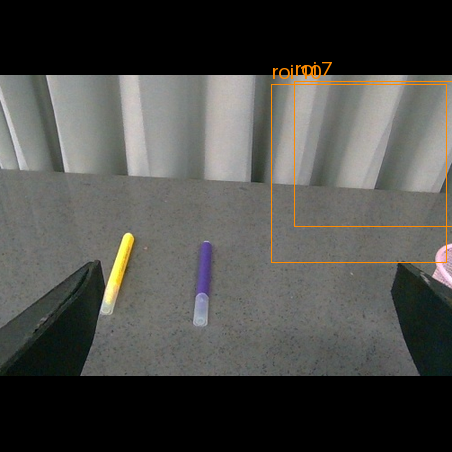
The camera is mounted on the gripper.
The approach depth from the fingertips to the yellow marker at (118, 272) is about 25.6 centimeters.
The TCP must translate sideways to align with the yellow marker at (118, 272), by 12.2 centimeters left.
